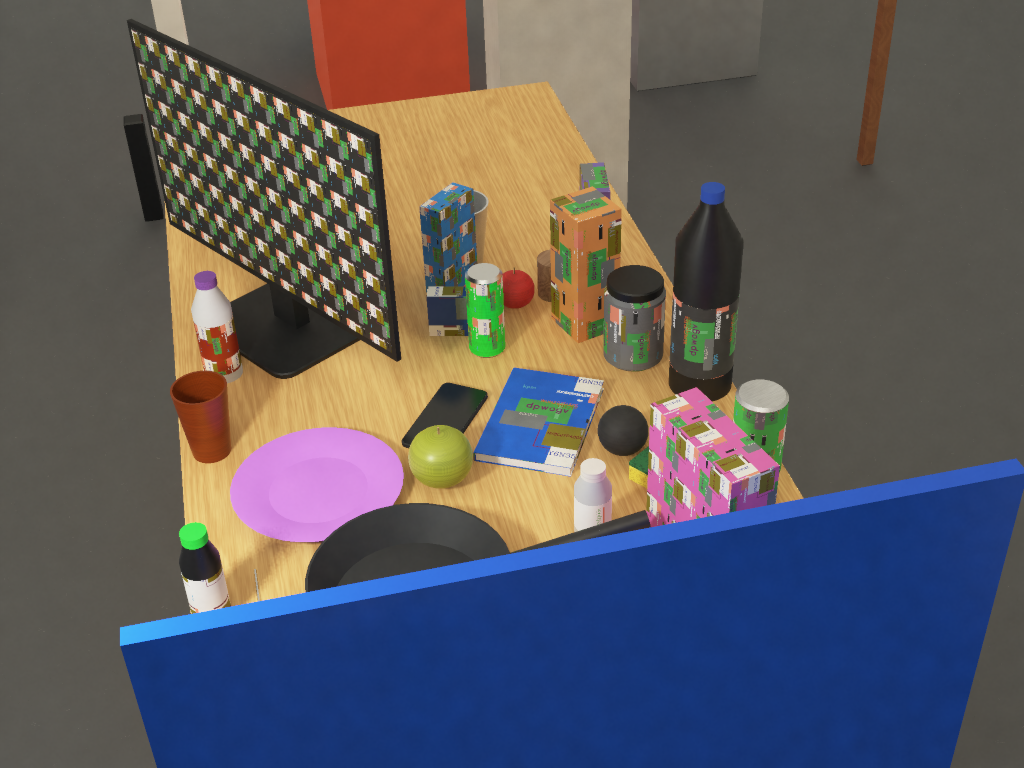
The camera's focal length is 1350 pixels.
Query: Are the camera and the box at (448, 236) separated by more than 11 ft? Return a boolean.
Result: false
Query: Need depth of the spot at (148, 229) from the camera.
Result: Maybe 11.4 ft.
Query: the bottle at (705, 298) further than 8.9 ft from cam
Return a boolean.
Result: false
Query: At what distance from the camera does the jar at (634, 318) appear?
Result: 6.1 ft, roughly.
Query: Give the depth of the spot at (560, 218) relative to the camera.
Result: The depth is 6.3 ft.
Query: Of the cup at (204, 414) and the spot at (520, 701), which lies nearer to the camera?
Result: That's the spot at (520, 701).
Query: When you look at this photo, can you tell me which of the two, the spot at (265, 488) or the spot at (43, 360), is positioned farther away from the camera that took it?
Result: I think the spot at (43, 360).
